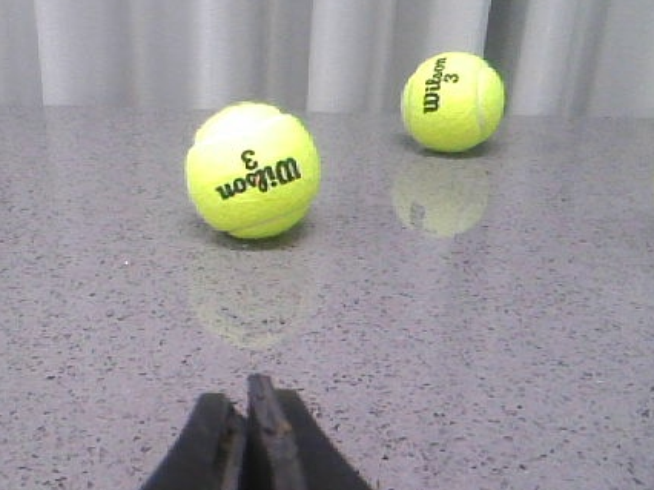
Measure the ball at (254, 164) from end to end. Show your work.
Actual size ≈ 6.5 cm
Edges: (222, 230), (281, 112)
Size in the image = √((281 - 222)² + (230 - 112)²) = 132 px
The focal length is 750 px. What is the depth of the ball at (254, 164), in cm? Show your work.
Depth = focal length · actual size / size in the image = 750 · 6.5 / 132 = 36.9 cm
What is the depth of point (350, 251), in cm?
37.9
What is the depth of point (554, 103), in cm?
65.1
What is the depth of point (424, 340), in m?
0.300
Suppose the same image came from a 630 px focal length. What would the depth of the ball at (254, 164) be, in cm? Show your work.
Depth = focal length · actual size / size in the image = 630 · 6.5 / 132 = 31.0 cm
